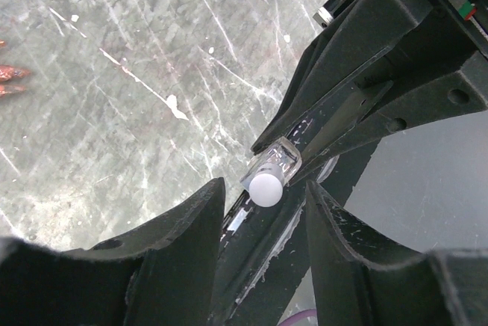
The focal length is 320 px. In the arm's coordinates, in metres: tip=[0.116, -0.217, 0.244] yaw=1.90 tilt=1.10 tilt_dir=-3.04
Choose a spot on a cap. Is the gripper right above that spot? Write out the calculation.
Cap: at (266, 189)
Where the gripper would land: (265, 186)
Gap right in the picture ≈ -0.002 m
Gap up in the picture ≈ -0.002 m
Picture right, in the arm's axes = (cos(yaw), sin(yaw)) = (cos(1.90), sin(1.90)) = (-0.323, 0.946)
Picture up, in the arm's axes = (-sin(yaw), cos(yaw)) = (-0.946, -0.323)
Move = gap right * picture right + gap up * picture up = -0.002 * (-0.323, 0.946) + (-0.002) * (-0.946, -0.323) = (0.003, -0.001) m
Target = tip + move = (0.116, -0.217) + (0.003, -0.001) = (0.119, -0.218) m
Length of the move = sqrt(0.003^2 + (-0.001)^2) = 0.003 m
Lined up (within 0.02 m)? 0.003 < 0.02, so yes
